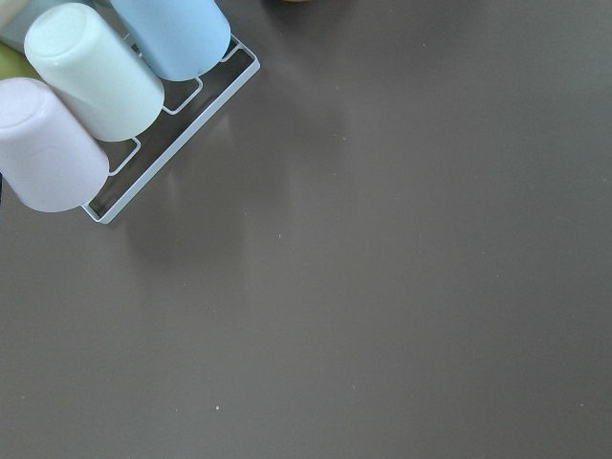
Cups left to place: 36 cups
Question: What's the camera's distance to the cup rack seen at (182, 140)? Report lengths in mm. Format: JSON
Answer: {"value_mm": 445}

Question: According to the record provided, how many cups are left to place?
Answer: There are 36 cups left to place.

Question: Depth of the spot at pixel (283, 200) from the viewer? Report lengths in mm. Format: JSON
Answer: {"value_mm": 422}

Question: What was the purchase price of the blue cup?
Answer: Cannot be determined from the photo

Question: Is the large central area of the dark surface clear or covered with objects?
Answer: The large central area of the surface is clear.

Question: How do the spot at pixel (170, 404) and the spot at pixel (65, 85) compare, which is closer to the camera? Format: JSON
Answer: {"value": "spot at pixel (65, 85)"}

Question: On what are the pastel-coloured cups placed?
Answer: On a wire rack

Question: Let me know the depth of the spot at pixel (308, 223). Report lengths in mm. Format: JSON
Answer: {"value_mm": 415}

